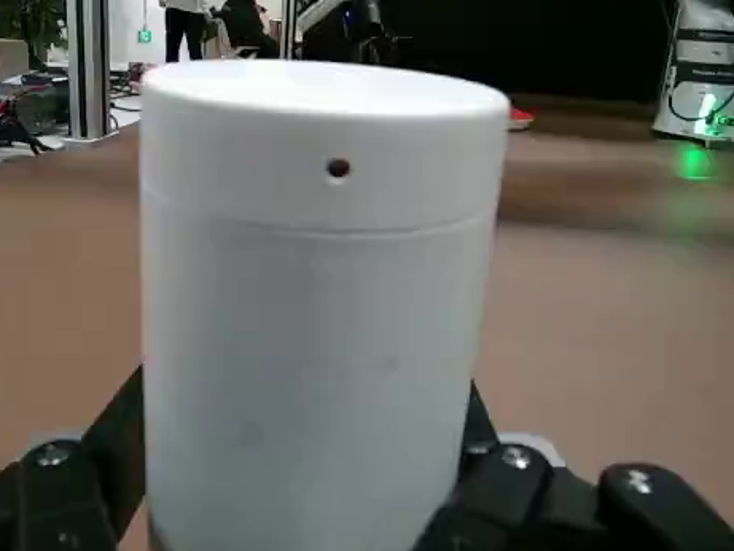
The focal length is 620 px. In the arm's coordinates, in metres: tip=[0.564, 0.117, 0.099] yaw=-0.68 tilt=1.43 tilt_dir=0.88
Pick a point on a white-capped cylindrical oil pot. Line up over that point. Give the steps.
White-capped cylindrical oil pot: at (311, 271)
Going straight down, the gripper lands: below the picture
Error right in the picture ≈ 0.003 m
Error up in the picture ≈ -0.059 m (measured in the arm's xy plane; from this camera angle, the point appears above the landing spot)
Picture right, in the arm's axes = (cos(yaw), sin(yaw)) = (cos(-0.68), sin(-0.68)) = (0.778, -0.629)
Picture up, in the arm's axes = (-sin(yaw), cos(yaw)) = (0.629, 0.778)
Move = error right × picture right + error up × picture up = 0.003 × (0.778, -0.629) + (-0.059) × (0.629, 0.778) = (-0.035, -0.048) m
Target = tip + move = (0.564, 0.117) + (-0.035, -0.048) = (0.529, 0.069) m
Length of the move = √((-0.035)² + (-0.048)²) = 0.059 m
Lined up to begin with (within 0.02 m)? 0.059 ≥ 0.02, so no
